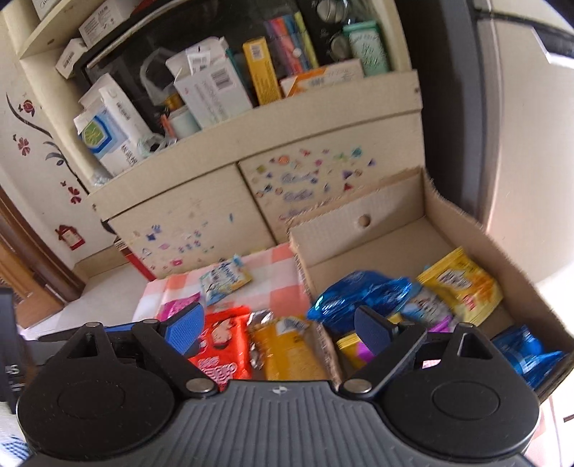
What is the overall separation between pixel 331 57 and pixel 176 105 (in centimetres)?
23.5

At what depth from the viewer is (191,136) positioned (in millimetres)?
321

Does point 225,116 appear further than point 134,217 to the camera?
No

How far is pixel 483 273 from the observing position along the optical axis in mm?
210

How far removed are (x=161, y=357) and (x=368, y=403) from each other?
2.22 inches

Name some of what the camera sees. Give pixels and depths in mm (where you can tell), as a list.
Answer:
- fridge (520, 108)
- orange packet (291, 345): 241 mm

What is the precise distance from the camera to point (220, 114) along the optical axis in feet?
1.002

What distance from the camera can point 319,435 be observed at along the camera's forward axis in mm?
41

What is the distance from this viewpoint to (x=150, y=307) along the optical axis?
0.427 metres

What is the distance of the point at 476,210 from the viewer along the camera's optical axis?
0.338 metres

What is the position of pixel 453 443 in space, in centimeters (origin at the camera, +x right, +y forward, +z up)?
(3.4, 3.3, -3.8)

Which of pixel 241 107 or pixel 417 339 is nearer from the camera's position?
pixel 417 339

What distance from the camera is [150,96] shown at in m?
0.345

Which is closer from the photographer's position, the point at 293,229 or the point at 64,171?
the point at 293,229

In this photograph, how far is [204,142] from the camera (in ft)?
1.050

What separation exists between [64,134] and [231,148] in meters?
0.297

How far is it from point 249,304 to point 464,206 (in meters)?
0.400

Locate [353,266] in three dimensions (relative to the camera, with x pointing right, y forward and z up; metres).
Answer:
(0.091, 0.322, -0.026)
